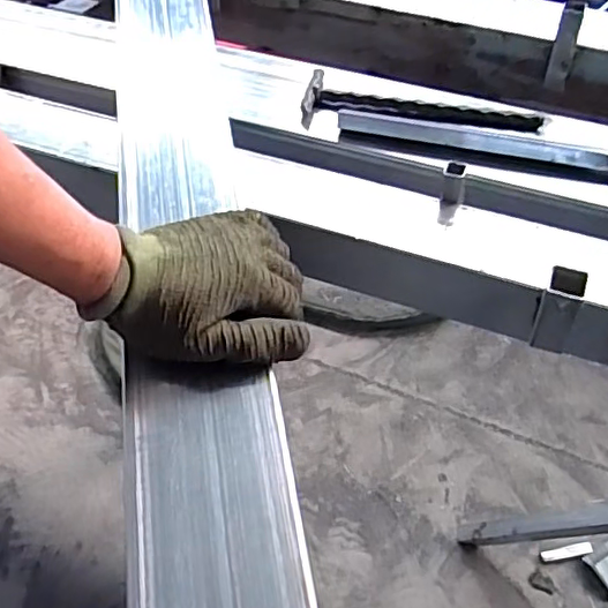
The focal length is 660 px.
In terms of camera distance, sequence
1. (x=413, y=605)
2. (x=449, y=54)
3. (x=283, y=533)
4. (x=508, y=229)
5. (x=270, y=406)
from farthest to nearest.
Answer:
(x=413, y=605) > (x=449, y=54) > (x=508, y=229) > (x=270, y=406) > (x=283, y=533)

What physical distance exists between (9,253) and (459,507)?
39.74 inches

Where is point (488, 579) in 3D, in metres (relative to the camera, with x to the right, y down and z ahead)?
(0.316, 0.473, 1.105)

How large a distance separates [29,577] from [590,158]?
1108 millimetres

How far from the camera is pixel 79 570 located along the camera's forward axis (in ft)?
3.77

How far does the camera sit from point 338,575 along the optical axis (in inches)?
44.73

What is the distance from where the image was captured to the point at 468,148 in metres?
0.73

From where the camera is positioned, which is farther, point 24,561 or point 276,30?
point 24,561

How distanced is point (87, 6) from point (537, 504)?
43.46 inches

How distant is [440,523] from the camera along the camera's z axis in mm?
1172

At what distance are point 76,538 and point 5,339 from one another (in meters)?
0.51

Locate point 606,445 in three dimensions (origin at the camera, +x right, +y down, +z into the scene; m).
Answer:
(0.581, 0.273, 1.241)

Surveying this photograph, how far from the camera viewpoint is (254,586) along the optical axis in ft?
1.16

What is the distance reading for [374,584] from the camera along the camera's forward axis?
1120mm

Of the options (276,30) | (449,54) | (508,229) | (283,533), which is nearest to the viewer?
(283,533)

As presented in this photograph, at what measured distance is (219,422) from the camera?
16.40 inches

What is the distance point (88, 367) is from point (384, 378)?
0.63 metres

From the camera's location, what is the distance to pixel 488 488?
1.21 m

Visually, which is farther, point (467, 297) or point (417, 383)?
point (417, 383)

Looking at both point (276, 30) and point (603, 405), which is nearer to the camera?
point (276, 30)

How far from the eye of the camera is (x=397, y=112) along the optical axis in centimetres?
77.4

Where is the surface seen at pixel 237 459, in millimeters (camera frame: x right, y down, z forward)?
(-41, 95, 398)

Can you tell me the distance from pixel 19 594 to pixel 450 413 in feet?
2.79
